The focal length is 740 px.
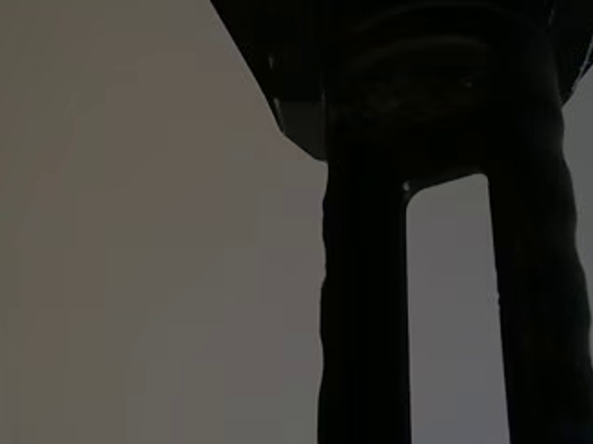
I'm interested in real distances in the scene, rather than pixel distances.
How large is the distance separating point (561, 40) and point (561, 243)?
0.026 metres

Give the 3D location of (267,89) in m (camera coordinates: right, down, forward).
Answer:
(-0.003, -0.014, 0.079)

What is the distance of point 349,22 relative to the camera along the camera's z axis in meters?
0.065

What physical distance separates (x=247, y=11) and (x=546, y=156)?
0.032 metres

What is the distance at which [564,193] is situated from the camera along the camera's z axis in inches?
2.41

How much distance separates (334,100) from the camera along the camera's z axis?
0.069 meters

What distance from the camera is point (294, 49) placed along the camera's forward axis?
0.241ft

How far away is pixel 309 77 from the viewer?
0.075 meters

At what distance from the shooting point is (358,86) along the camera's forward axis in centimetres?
6.6

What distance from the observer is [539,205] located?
6.0 cm

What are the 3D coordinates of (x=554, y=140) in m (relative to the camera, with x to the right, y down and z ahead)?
(0.023, -0.007, 0.064)

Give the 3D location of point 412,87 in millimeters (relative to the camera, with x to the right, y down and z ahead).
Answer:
(10, -12, 63)

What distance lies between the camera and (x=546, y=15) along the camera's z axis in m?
0.068

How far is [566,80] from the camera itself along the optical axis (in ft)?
0.258
